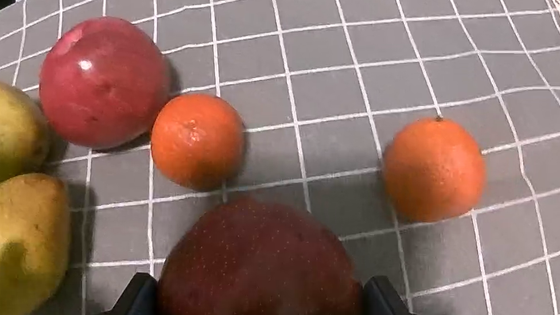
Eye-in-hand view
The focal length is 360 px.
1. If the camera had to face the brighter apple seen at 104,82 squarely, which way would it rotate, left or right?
left
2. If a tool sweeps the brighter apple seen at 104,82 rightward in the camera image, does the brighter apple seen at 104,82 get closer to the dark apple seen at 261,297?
yes
